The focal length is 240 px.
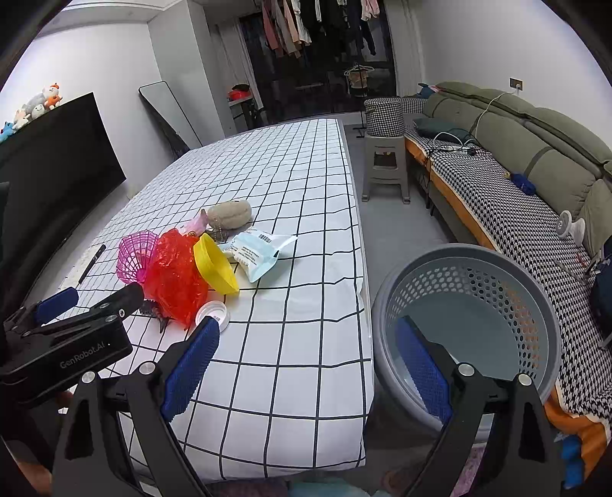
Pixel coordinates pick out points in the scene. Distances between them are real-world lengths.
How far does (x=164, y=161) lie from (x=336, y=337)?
2.420 meters

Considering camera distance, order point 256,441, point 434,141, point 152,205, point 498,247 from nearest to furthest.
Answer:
1. point 256,441
2. point 152,205
3. point 498,247
4. point 434,141

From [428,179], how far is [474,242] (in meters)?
0.598

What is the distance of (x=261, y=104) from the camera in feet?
10.089

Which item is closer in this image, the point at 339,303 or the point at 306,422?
the point at 306,422

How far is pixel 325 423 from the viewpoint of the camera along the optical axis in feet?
0.494

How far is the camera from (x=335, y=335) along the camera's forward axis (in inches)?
8.09

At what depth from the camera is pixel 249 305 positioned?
0.253 meters

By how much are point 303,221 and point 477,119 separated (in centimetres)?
192.0

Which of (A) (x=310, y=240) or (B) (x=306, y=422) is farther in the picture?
(A) (x=310, y=240)

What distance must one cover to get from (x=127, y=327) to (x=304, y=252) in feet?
0.920

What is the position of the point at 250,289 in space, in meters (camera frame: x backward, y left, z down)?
(-0.270, 0.067, 0.033)

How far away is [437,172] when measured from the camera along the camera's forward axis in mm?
1079

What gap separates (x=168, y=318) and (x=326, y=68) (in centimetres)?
382.0

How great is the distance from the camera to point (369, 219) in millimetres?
1528

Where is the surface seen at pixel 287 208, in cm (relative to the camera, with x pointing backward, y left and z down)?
(-38.5, 3.2, -8.8)

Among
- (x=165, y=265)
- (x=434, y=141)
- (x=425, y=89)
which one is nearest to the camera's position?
(x=165, y=265)

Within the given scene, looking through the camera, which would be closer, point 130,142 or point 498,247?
point 498,247

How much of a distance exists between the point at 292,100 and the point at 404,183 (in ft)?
8.767

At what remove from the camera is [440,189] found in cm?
110.2

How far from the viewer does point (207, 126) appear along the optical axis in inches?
79.41

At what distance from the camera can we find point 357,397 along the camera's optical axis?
0.159m

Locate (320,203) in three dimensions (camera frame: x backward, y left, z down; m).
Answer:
(-0.377, -0.021, -0.094)
